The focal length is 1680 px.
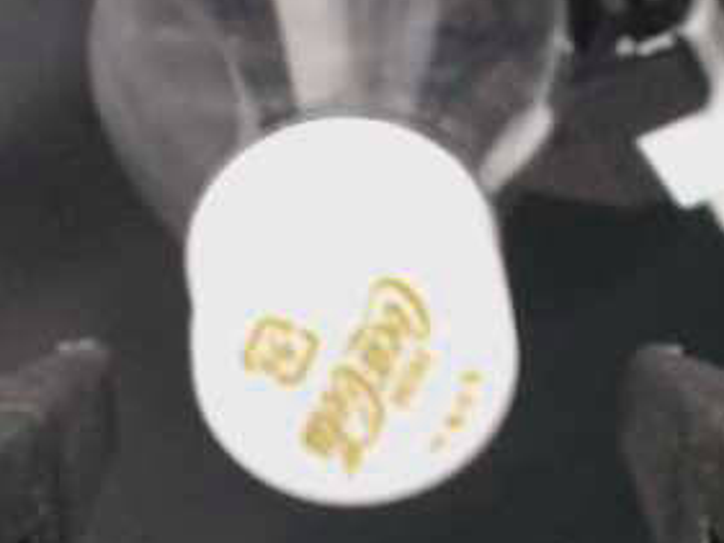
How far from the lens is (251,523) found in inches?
15.17

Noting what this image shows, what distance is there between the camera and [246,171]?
174 millimetres

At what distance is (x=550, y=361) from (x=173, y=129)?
17.3cm

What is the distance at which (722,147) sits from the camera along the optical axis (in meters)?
0.275

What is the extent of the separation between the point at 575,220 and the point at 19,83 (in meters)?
0.120

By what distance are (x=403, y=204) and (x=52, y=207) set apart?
200 mm

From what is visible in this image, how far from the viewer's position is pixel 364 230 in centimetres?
16.0

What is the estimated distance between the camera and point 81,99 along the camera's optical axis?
1.126ft

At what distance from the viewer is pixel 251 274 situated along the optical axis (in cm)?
15.9

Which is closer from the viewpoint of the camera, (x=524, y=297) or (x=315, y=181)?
(x=315, y=181)

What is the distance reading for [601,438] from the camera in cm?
38.2

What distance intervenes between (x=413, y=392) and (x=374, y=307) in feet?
0.033

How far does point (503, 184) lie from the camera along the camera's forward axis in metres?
0.236

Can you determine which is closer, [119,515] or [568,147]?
[568,147]

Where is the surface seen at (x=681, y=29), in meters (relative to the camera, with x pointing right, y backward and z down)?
(0.051, -0.269, -0.039)

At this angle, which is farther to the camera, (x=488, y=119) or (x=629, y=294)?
(x=629, y=294)

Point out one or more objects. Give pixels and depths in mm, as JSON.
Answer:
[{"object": "cap", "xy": [349, 312], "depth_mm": 161}]

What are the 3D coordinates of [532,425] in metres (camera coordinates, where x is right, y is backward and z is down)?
(0.039, -0.379, 0.035)
